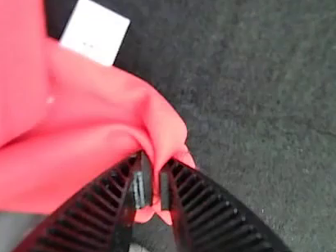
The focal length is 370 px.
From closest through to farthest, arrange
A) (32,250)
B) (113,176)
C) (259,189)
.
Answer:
1. (32,250)
2. (113,176)
3. (259,189)

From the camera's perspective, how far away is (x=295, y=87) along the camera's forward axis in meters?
0.145

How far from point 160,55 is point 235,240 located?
0.077 meters

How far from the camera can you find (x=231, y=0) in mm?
130

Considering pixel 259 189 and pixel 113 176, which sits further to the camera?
pixel 259 189

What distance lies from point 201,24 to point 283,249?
0.275 ft

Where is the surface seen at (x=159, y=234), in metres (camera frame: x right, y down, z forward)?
(-0.004, 0.051, 0.178)

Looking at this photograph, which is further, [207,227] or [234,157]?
[234,157]

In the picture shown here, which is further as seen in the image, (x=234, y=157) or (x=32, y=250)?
(x=234, y=157)

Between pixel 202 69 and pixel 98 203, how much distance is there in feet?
0.216

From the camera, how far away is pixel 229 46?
138mm

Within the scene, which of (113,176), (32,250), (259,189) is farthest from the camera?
(259,189)

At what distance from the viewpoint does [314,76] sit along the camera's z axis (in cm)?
14.2

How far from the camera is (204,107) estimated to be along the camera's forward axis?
0.494 ft

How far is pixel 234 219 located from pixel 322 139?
0.079 meters

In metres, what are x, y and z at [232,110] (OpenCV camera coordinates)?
(0.026, -0.007, 0.151)

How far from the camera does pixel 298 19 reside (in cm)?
13.1

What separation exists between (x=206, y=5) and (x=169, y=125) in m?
0.046

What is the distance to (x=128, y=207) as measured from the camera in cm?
11.5

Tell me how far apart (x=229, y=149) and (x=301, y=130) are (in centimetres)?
3.1

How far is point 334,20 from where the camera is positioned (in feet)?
0.431

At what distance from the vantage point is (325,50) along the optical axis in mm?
137

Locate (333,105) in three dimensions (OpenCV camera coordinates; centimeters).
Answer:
(6.8, -0.8, 14.8)
